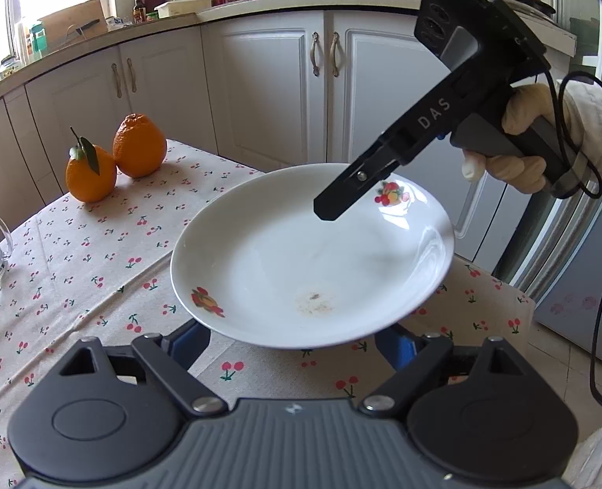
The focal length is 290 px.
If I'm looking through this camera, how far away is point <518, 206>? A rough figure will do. Approximately 63 centimetres
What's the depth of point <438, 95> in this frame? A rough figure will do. Approximately 12 centimetres
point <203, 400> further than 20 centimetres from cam No
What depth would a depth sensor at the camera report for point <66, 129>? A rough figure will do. Approximately 73 centimetres
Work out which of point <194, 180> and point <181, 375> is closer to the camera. Point <181, 375>
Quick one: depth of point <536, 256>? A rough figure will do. Approximately 44 centimetres
